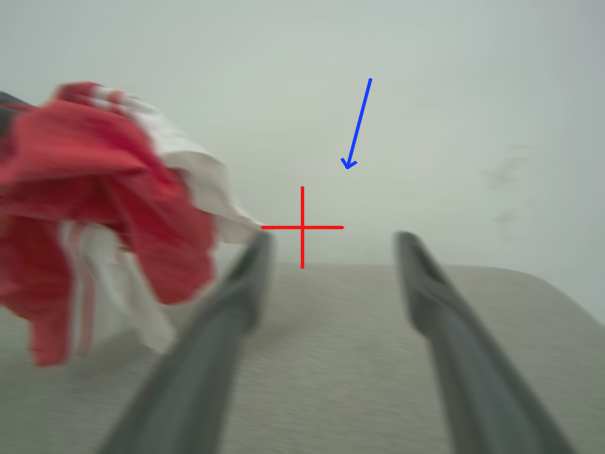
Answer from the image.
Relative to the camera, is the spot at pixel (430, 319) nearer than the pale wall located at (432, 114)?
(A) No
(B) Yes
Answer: (B)
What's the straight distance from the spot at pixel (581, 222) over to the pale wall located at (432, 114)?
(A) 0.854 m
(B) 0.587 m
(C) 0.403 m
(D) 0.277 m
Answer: (C)
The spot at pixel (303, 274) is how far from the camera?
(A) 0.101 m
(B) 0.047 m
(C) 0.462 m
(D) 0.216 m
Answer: (C)
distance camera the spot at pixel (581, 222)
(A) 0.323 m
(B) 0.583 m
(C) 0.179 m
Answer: (B)
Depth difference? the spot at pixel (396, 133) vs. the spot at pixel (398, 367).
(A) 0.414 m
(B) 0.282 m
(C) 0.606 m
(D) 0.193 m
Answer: (B)
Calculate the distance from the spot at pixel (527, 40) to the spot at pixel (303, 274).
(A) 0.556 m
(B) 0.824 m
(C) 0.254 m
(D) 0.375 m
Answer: (A)
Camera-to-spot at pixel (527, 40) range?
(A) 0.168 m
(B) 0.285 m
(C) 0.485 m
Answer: (C)
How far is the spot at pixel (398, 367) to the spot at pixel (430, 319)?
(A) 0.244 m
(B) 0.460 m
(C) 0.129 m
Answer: (A)
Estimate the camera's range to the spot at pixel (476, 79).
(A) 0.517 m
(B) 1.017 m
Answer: (A)
